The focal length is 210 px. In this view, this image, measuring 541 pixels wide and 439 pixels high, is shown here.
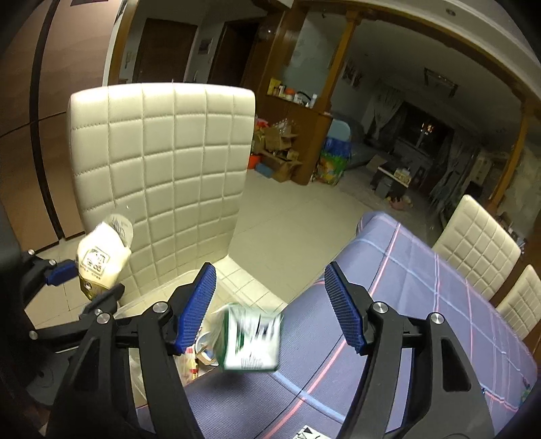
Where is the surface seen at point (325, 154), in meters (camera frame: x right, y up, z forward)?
(0.681, 0.761, 2.417)

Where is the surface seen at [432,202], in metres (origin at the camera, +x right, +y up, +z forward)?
(3.724, 0.339, 3.719)

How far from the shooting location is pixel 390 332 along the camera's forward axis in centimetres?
6.2

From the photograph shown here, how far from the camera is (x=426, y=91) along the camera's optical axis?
327.1cm

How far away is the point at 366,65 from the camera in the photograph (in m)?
3.447

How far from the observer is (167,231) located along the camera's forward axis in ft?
1.354

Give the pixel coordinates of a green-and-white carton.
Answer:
(252, 341)

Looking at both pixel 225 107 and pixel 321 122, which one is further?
pixel 321 122

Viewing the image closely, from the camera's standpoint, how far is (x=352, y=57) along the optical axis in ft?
9.882

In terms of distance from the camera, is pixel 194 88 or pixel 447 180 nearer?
pixel 194 88

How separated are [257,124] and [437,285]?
2.264 metres

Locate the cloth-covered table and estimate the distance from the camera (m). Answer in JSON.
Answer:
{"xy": [420, 287], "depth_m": 0.328}

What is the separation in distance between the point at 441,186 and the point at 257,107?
4497 millimetres

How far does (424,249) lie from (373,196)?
2.696 metres

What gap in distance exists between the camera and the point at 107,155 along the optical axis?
232 millimetres

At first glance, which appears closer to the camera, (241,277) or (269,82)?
(241,277)

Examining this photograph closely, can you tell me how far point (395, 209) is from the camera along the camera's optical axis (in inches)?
108.16

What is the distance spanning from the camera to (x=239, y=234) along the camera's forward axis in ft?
4.800

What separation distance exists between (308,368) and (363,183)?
3.426 meters
